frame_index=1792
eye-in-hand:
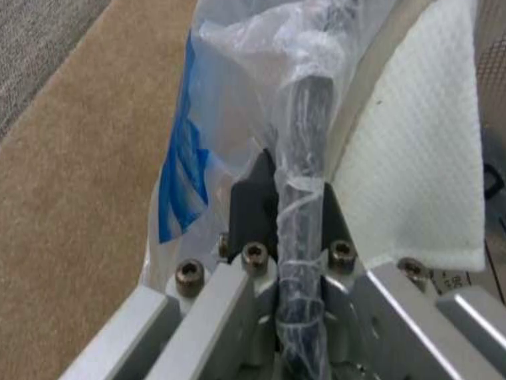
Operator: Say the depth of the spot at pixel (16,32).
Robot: 17.3 inches, roughly.
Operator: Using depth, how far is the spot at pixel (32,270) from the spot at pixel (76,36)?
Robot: 10.4 inches
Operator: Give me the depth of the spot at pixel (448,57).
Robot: Looks like 5.0 inches.
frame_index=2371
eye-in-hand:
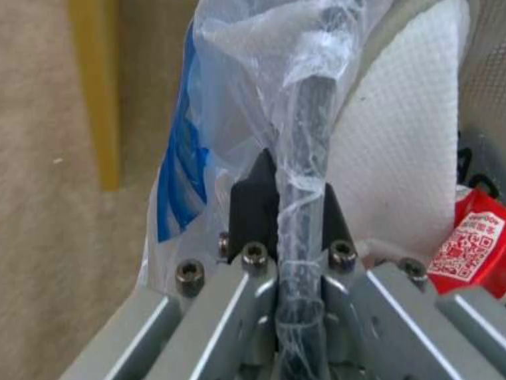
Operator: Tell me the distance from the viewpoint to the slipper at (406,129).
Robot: Estimated at 5.9 inches.
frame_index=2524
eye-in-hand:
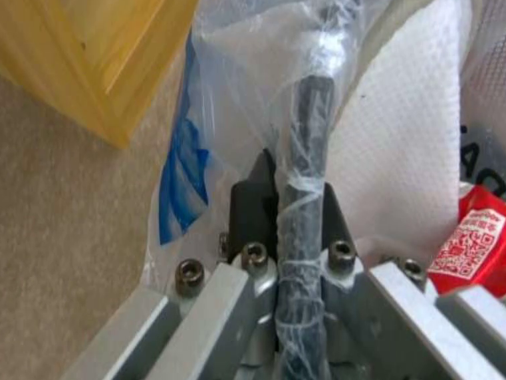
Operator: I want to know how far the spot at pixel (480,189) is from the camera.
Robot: I'd say 7.0 inches.
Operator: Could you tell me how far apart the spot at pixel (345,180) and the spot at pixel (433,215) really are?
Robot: Just about 1.9 inches.
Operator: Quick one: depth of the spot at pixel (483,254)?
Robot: Looks like 6.2 inches.
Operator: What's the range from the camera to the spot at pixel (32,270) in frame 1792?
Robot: 13.1 inches, roughly.
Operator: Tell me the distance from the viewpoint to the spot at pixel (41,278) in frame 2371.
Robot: Roughly 14.0 inches.
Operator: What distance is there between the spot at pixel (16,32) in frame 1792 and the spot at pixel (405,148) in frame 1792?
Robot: Looks like 20.5 inches.
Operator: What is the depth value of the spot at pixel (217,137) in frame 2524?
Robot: The depth is 5.4 inches.
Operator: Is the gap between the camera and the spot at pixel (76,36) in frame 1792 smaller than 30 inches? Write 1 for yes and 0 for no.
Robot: 1
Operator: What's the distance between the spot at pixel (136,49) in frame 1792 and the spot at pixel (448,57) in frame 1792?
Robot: Estimated: 17.3 inches.
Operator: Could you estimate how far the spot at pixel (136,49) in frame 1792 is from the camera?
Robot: It's about 18.5 inches away.
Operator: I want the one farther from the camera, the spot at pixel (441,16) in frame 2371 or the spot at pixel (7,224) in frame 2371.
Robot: The spot at pixel (7,224) in frame 2371, it's more distant.
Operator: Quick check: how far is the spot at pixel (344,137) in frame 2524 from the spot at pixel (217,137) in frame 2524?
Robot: I'd say 2.4 inches.
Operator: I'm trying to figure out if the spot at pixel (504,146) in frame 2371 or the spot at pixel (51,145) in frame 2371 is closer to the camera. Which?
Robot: Going with the spot at pixel (504,146) in frame 2371.
